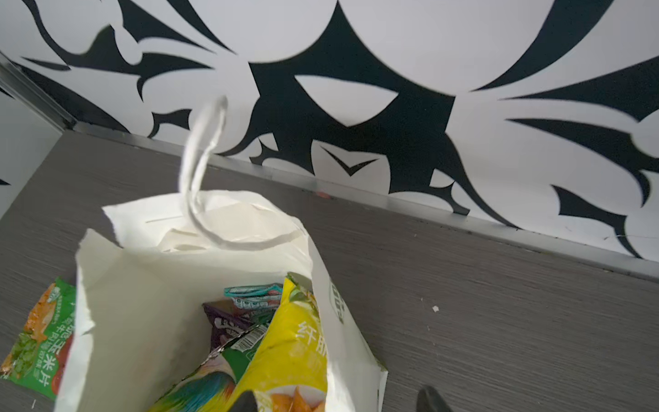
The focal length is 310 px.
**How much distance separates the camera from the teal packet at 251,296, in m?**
0.303

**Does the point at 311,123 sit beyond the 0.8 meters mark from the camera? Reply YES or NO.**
NO

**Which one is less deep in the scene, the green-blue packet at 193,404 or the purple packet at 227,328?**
green-blue packet

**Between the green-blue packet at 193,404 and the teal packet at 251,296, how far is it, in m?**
0.096

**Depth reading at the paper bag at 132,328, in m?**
0.217

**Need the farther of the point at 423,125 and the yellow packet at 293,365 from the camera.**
point at 423,125

